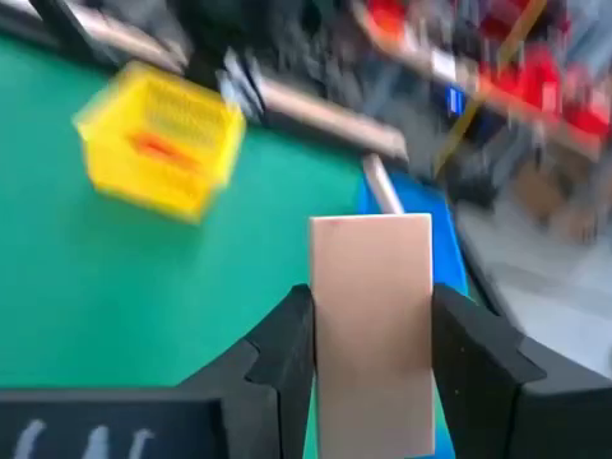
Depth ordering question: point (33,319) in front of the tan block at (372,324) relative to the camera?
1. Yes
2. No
2. No

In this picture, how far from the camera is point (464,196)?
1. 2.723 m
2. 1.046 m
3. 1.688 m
1. 2.723 m

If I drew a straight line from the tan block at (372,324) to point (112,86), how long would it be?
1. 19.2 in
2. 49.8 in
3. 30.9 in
1. 19.2 in

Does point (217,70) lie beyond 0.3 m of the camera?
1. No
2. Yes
2. Yes

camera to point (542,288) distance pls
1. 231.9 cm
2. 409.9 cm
1. 231.9 cm

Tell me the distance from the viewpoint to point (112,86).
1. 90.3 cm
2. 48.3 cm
2. 48.3 cm

